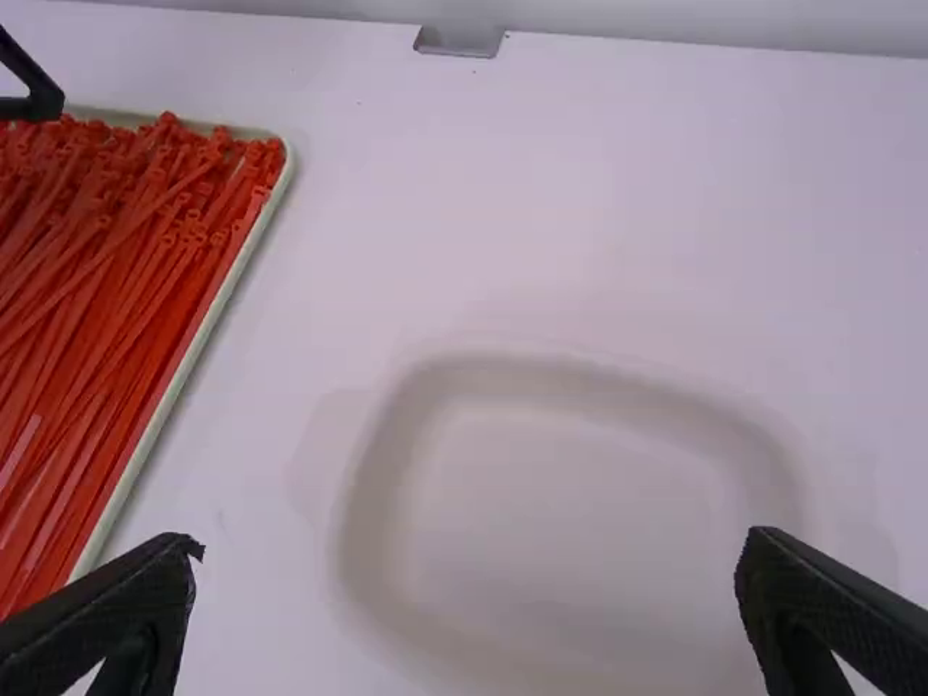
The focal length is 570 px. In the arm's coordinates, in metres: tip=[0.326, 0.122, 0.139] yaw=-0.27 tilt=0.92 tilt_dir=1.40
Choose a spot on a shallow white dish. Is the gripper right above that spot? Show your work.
Shallow white dish: at (566, 495)
Spot straight below the gripper: (522, 609)
Gap right in the picture ~ 0.023 m
Gap up in the picture ~ 0.049 m
Picture right, in the arm's axes = (cos(yaw), sin(yaw)) = (cos(-0.27), sin(-0.27)) = (0.964, -0.267)
Picture up, in the arm's axes = (-sin(yaw), cos(yaw)) = (0.267, 0.964)
Move = gap right * picture right + gap up * picture up = 0.023 * (0.964, -0.267) + 0.049 * (0.267, 0.964) = (0.035, 0.041) m
Target = tip + move = (0.326, 0.122) + (0.035, 0.041) = (0.361, 0.163) m
Length of the move = sqrt(0.035**2 + 0.041**2) = 0.054 m
Lined up (within 0.02 m)? 0.054 >= 0.02, so no
